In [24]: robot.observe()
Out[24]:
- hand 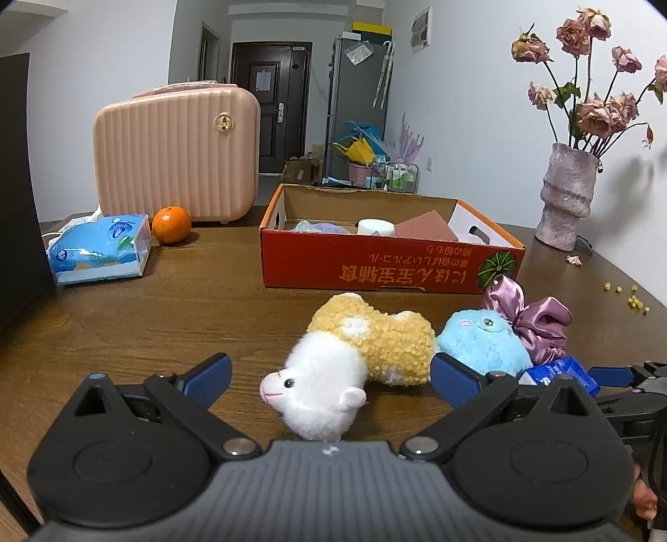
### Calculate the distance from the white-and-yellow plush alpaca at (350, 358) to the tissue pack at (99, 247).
0.335 m

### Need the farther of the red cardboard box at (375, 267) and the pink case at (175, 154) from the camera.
the pink case

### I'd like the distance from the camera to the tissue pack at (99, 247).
0.311 m

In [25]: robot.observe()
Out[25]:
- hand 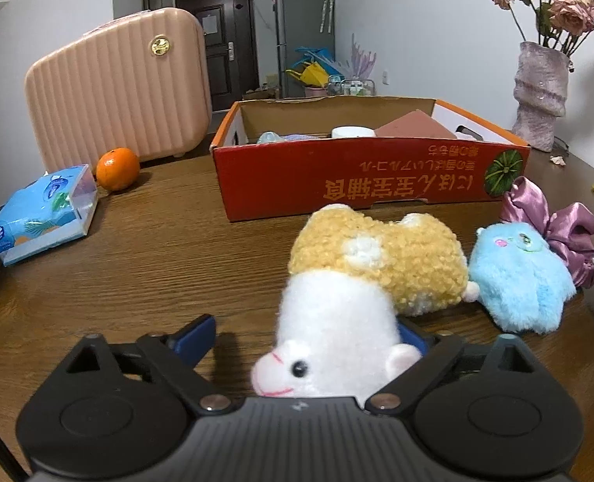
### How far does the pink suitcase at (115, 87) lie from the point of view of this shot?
0.312 m

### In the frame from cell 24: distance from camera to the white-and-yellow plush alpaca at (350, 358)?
0.202 m

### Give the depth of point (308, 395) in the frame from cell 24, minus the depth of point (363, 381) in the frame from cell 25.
0.078 m

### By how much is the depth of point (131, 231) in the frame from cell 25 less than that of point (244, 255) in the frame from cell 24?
0.164 m

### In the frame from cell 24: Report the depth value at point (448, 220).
0.559 m

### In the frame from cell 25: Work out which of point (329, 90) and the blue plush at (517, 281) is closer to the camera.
the blue plush at (517, 281)

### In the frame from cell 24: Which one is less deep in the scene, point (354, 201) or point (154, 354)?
point (154, 354)

